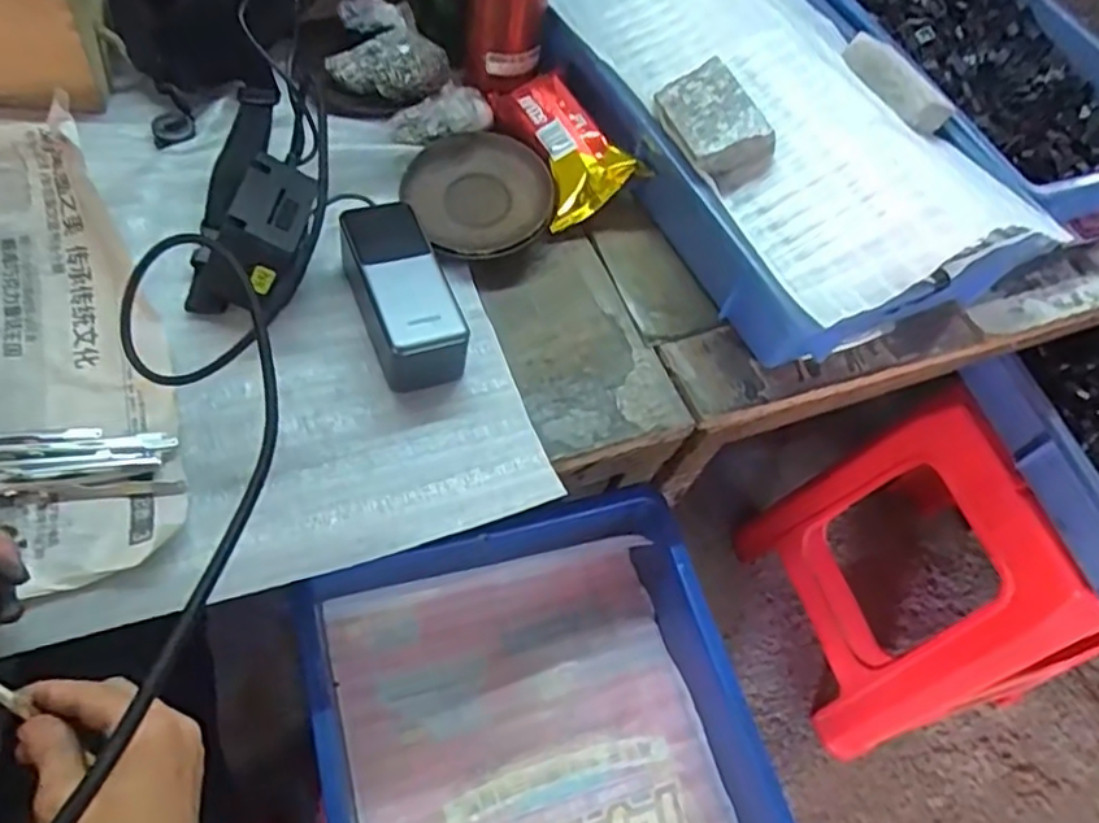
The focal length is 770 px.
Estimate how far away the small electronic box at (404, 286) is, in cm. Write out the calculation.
Edge pixels: (370, 206), (439, 385)
Physical span ~ 13.4 cm
Span in the image = sqrt((439 - 370)**2 + (385 - 206)**2) = 192 px
Depth = focal length * physical span / span in the image = 770 * 13.4 / 192 = 53.7 cm
